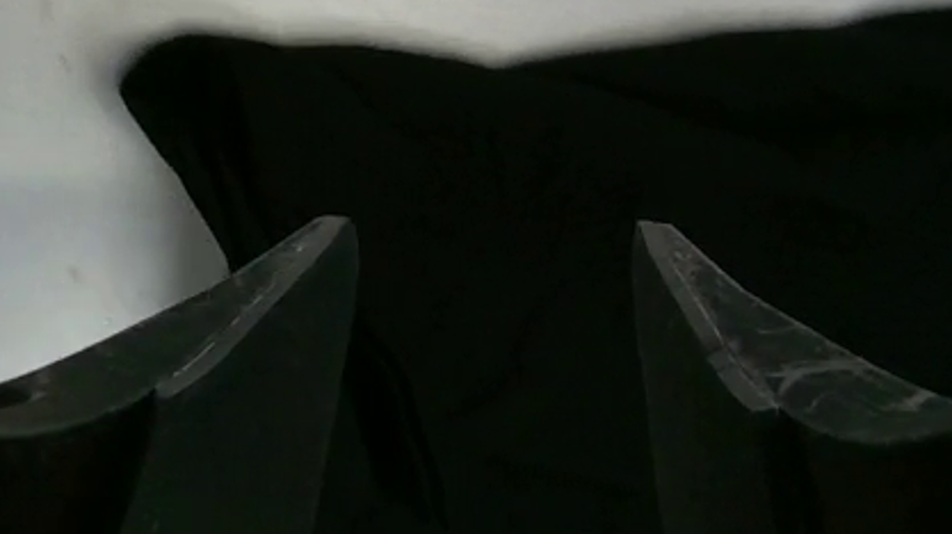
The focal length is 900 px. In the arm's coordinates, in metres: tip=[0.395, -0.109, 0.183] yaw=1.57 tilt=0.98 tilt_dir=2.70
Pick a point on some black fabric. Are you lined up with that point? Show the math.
Black fabric: at (928, 183)
Going straight down, the gripper lands at: (237, 180)
Offset right in the picture ≈ 0.330 m
Offset up in the picture ≈ -0.015 m
Picture right, in the arm's axes = (cos(yaw), sin(yaw)) = (cos(1.57), sin(1.57)) = (0.001, 1.000)
Picture up, in the arm's axes = (-sin(yaw), cos(yaw)) = (-1.000, 0.001)
Move = offset right × picture right + offset up × picture up = 0.330 × (0.001, 1.000) + (-0.015) × (-1.000, 0.001) = (0.015, 0.330) m
Target = tip + move = (0.395, -0.109) + (0.015, 0.330) = (0.410, 0.221) m
Length of the move = √(0.015² + 0.330²) = 0.330 m
Lined up (within 0.02 m)? 0.330 ≥ 0.02, so no
